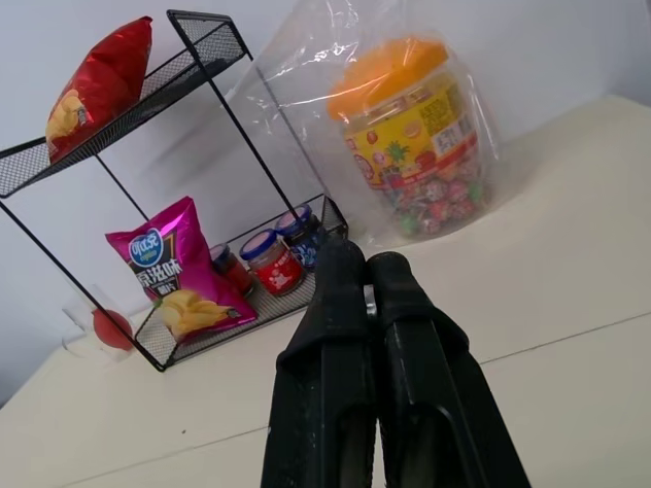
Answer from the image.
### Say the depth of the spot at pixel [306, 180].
Close to 64.0 centimeters.

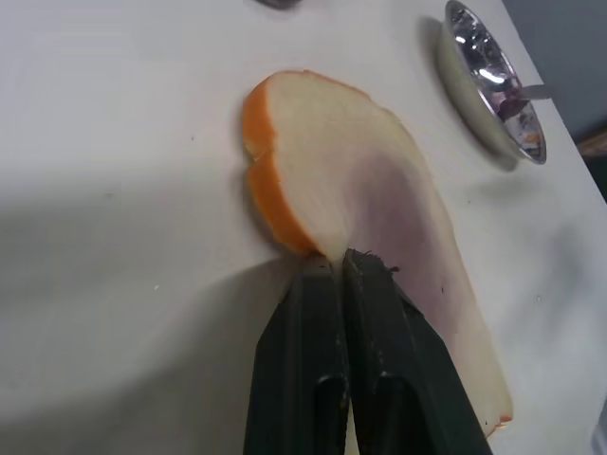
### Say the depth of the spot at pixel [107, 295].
Close to 7.8 centimeters.

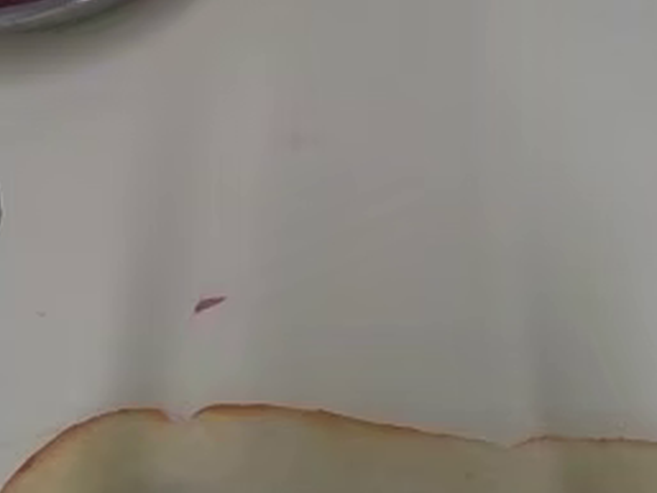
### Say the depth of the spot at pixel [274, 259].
Close to 22.2 centimeters.

